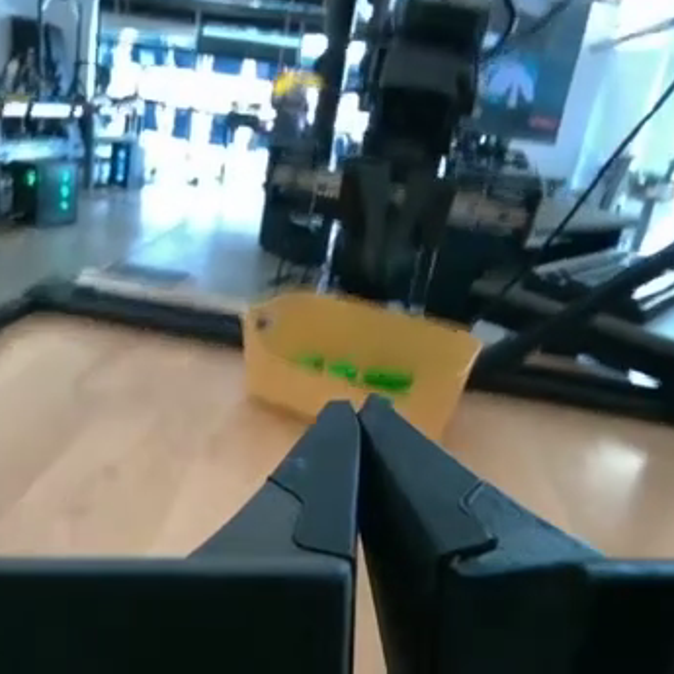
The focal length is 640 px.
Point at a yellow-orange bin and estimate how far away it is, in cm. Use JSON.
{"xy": [327, 325], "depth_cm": 66.3}
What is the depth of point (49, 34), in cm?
463.0
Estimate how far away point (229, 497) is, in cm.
44.5
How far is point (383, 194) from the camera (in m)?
0.41
